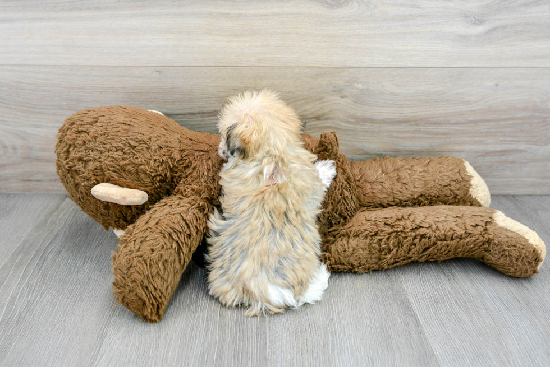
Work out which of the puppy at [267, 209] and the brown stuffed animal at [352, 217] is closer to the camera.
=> puppy
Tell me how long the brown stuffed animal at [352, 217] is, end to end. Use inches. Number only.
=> 21.7
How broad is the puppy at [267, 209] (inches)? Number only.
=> 4.5
